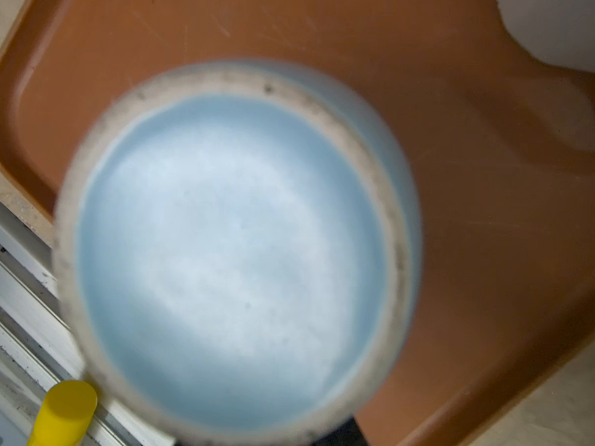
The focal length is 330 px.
Which is nearer in depth, the point at column 462, row 141 or the point at column 38, row 306? The point at column 462, row 141
Where along the depth axis is the point at column 548, row 152, counting from the camera? Roughly is fine. About 140 millimeters
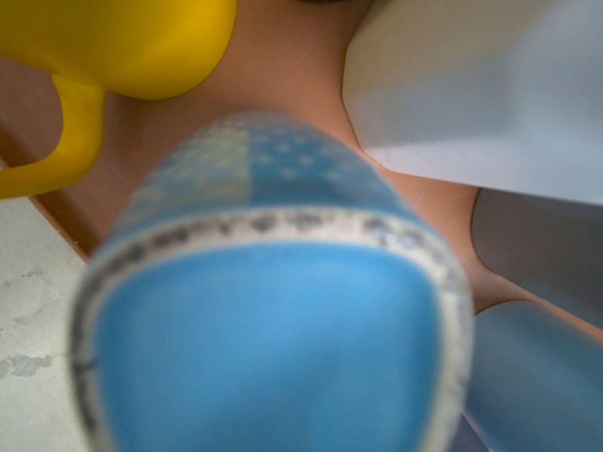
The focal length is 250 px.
Which is nearer in depth, the point at column 464, row 248 or the point at column 435, row 93? The point at column 435, row 93
Where along the depth axis is the point at column 363, row 51, counting from the camera? Roughly is fine. About 98 millimeters
